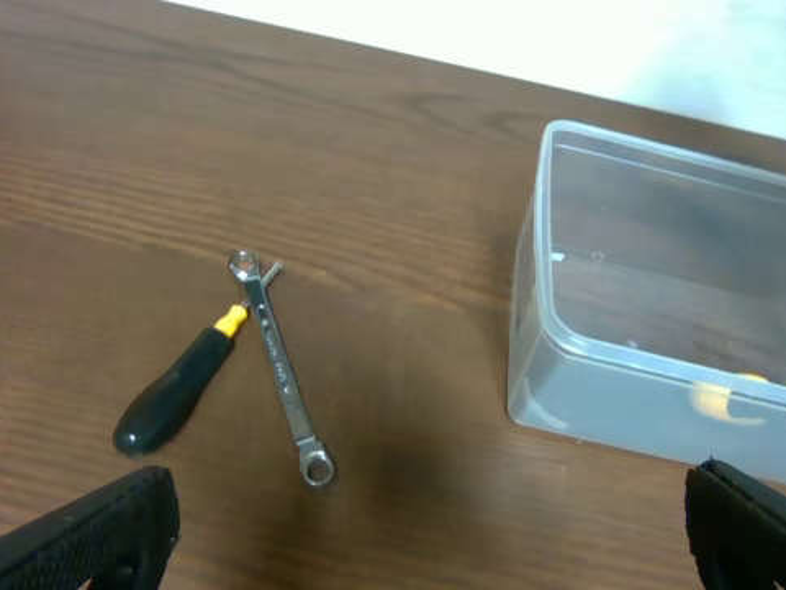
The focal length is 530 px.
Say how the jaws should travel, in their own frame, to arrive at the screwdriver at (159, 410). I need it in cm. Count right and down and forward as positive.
[-13.8, +9.7, +14.3]
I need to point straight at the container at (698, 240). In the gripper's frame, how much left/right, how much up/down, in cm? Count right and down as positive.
[+19.5, +6.3]
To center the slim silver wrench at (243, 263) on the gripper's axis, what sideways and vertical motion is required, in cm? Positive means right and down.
[-12.9, +6.5]
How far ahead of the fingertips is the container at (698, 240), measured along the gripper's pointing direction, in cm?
30.0
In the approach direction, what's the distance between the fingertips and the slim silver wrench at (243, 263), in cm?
26.0
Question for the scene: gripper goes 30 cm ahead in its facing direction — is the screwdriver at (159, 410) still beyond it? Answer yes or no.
No.
